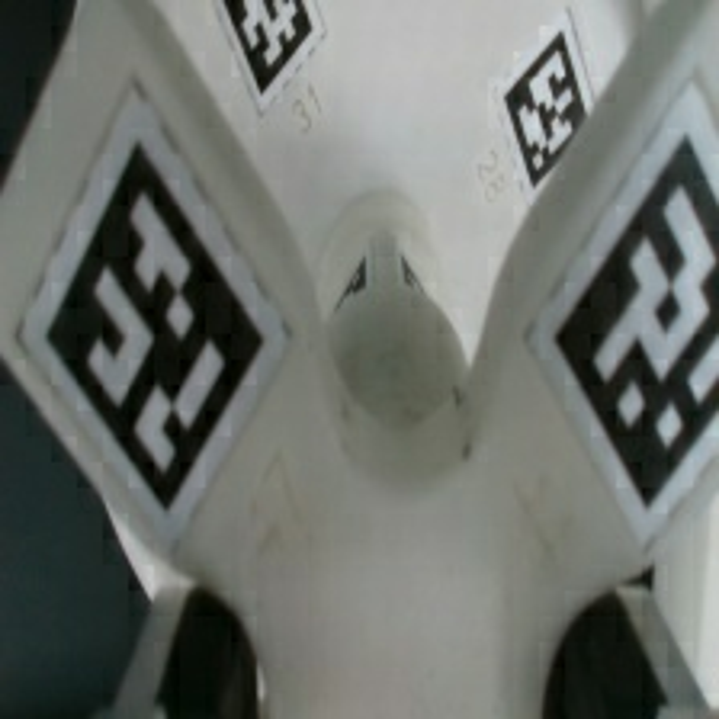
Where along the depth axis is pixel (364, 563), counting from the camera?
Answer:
The depth is 6.0 cm.
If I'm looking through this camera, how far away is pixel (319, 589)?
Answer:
6.1 cm, roughly.
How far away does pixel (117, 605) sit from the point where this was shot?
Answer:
I'd say 20.7 cm.
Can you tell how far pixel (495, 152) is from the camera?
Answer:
Maybe 15.5 cm.
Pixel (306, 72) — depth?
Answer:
16.0 cm, roughly.
